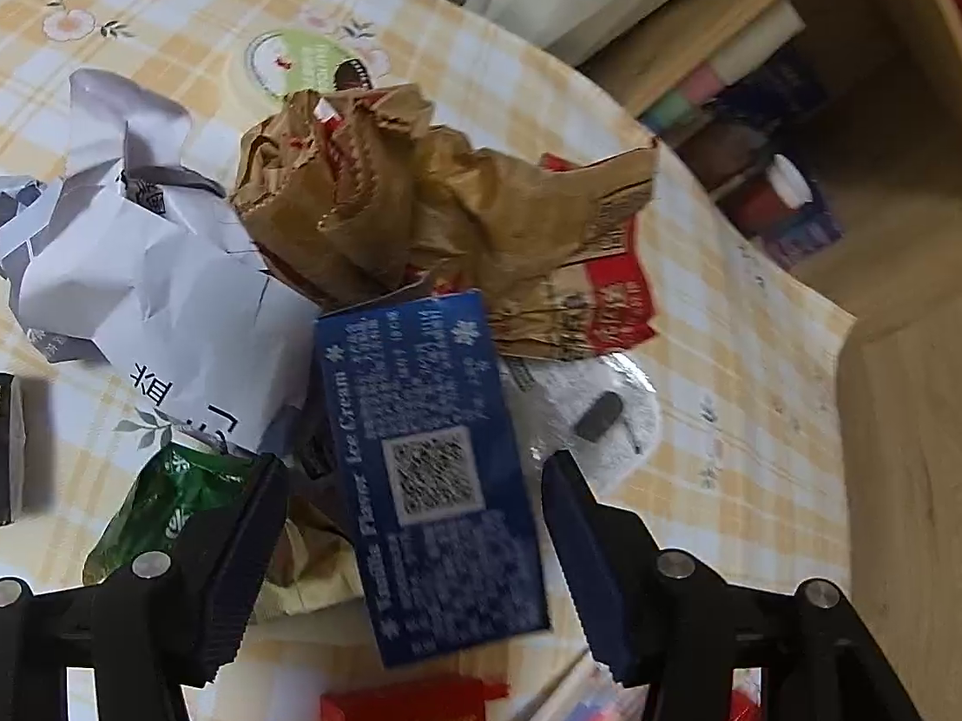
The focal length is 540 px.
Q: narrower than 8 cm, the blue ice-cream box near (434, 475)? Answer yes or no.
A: yes
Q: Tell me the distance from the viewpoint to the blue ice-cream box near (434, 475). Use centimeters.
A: 11.2
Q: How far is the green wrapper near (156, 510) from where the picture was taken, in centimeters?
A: 12.6
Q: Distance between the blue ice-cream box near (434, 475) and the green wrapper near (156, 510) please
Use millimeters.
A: 77
